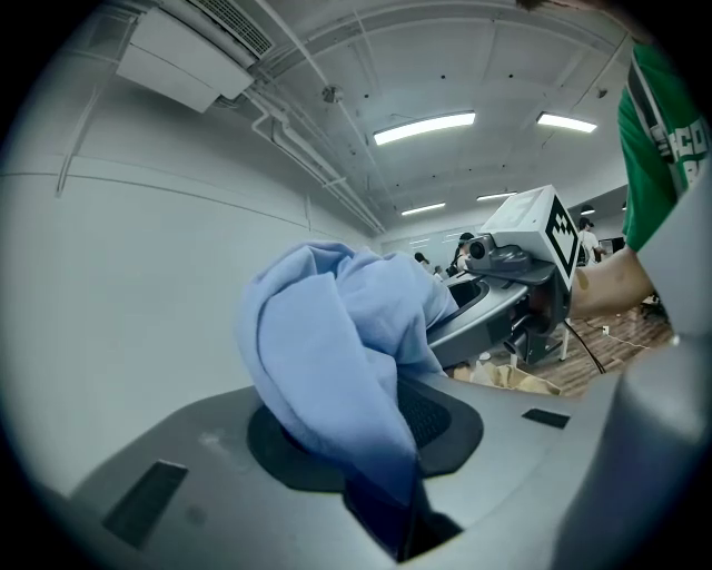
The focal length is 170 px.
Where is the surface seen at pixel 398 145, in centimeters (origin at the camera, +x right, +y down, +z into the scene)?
(74.5, -265.5, 261.8)

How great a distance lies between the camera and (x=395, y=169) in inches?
137.93

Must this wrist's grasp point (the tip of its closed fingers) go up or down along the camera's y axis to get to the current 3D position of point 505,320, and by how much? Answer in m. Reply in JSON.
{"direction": "up", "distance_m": 0.026}

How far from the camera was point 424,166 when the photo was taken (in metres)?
3.429

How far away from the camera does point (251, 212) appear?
56.46 inches

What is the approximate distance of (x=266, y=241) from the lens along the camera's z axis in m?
1.593

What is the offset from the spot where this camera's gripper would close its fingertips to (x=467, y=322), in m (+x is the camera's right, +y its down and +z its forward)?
(0.073, -0.025, 0.002)

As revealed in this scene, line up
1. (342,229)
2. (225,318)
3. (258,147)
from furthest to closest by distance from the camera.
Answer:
1. (342,229)
2. (258,147)
3. (225,318)

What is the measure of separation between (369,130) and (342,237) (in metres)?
2.054

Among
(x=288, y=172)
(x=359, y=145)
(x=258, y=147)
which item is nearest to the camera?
(x=258, y=147)

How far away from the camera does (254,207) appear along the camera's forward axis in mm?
1462

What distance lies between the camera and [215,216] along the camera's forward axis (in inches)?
42.00

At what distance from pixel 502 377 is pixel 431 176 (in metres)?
5.057

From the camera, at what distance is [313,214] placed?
8.328 feet

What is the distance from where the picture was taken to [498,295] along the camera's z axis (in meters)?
0.115

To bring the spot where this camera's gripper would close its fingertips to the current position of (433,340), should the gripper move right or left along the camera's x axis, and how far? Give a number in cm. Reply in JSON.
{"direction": "right", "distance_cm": 4.7}

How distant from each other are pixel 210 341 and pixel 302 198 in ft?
7.138

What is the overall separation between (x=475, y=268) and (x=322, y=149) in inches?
122.66

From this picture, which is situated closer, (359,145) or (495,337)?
(495,337)

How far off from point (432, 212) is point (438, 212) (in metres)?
0.212

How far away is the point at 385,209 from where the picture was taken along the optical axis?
5.321 meters

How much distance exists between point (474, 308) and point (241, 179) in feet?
6.707

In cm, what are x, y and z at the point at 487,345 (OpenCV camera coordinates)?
(10.2, 4.9, 11.1)

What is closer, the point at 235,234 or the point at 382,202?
the point at 235,234

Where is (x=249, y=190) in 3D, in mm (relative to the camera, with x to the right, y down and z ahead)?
(-1124, -964, 1415)

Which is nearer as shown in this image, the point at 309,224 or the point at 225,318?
the point at 225,318

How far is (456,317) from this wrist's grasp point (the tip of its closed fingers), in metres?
0.075
